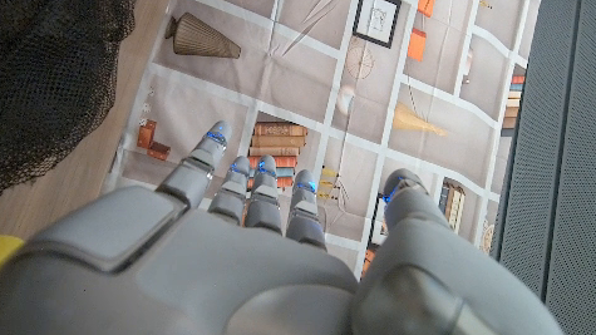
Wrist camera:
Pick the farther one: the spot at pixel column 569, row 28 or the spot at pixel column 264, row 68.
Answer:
The spot at pixel column 569, row 28.
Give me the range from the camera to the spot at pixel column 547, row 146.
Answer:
134 centimetres.
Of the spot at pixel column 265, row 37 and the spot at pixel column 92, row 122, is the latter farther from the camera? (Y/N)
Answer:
N.
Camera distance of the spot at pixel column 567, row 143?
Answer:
128 centimetres.
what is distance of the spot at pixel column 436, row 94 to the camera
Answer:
67 centimetres.
